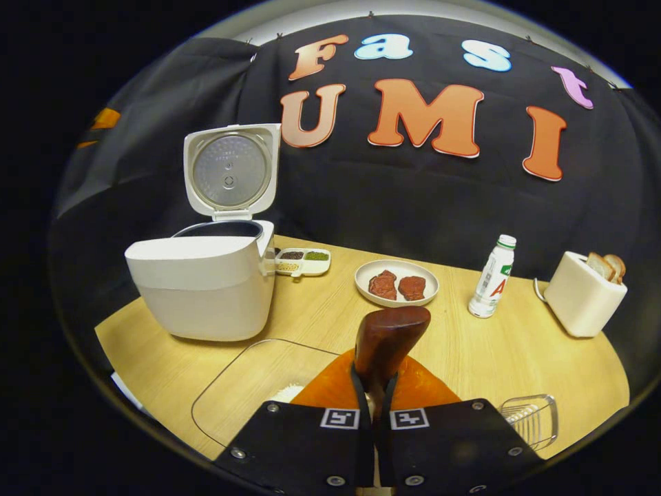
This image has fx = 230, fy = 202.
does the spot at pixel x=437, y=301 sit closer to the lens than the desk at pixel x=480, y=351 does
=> Nope
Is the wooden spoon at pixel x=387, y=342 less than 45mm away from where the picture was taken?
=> Nope
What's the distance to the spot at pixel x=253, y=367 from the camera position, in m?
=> Around 0.259m.
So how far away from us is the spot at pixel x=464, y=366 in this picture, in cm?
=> About 23.4cm from the camera.
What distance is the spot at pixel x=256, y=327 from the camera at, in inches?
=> The depth is 11.7in.
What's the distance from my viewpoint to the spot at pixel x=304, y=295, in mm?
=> That's 456mm.
